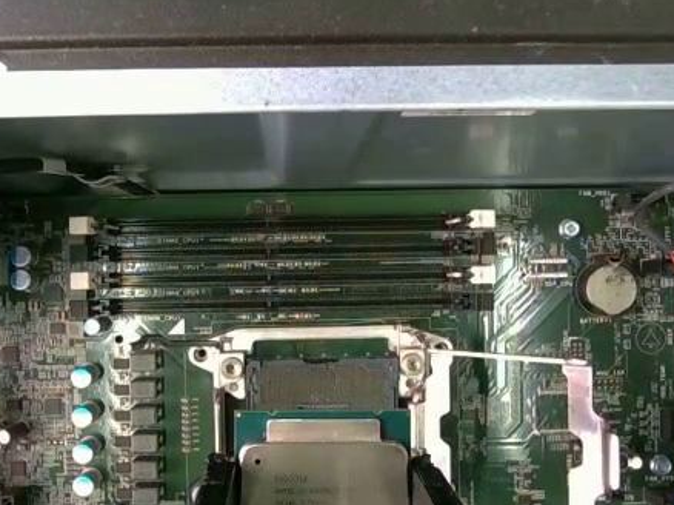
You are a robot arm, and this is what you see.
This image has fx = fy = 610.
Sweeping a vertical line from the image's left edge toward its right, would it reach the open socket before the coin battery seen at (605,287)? Yes
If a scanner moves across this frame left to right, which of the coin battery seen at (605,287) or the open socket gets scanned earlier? The open socket
